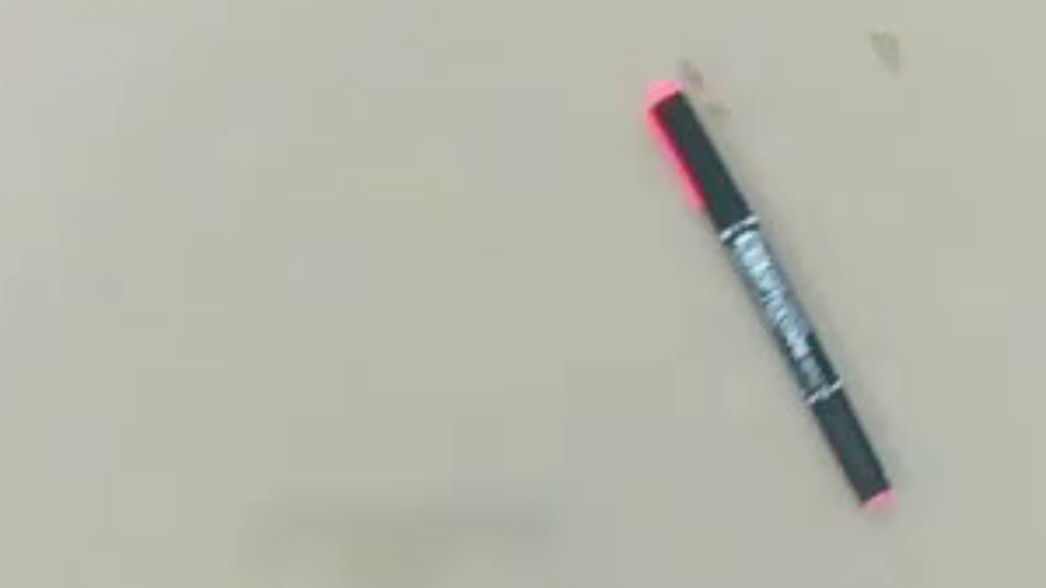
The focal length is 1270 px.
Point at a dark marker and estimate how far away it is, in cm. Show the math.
Pixel: (669, 113)
Edges: (658, 86), (888, 506)
Apparent size = √((888 − 658)² + (506 − 86)²) = 479 px
Real size ≈ 13.5 cm
Depth = focal length × real size / apparent size = 1270 × 13.5 / 479 = 35.8 cm
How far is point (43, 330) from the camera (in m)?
0.40
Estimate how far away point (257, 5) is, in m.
0.39
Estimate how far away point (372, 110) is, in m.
0.38
